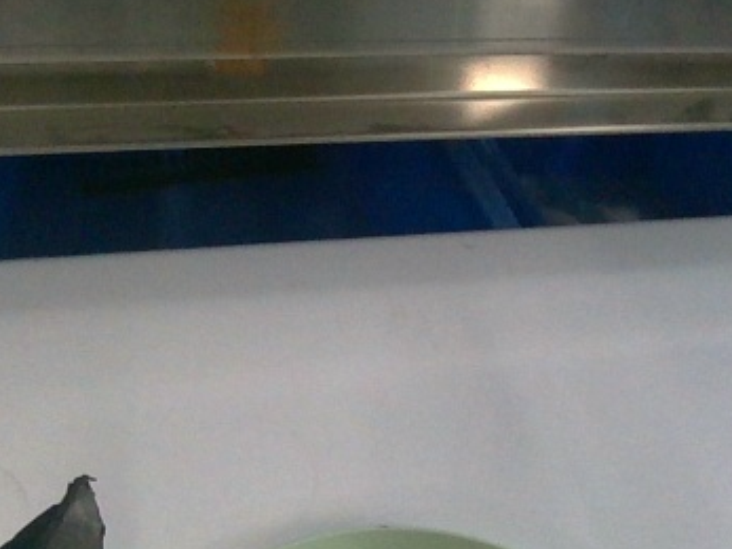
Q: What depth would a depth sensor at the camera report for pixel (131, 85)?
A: 11.2 inches
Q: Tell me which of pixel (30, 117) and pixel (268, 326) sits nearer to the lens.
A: pixel (30, 117)
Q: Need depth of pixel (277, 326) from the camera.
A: 13.6 inches
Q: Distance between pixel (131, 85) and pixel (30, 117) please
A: 1.4 inches
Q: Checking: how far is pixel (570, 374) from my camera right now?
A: 13.6 inches
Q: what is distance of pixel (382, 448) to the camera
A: 12.1 inches
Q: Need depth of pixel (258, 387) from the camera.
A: 12.7 inches
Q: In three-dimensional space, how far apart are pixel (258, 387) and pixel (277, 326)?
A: 1.3 inches
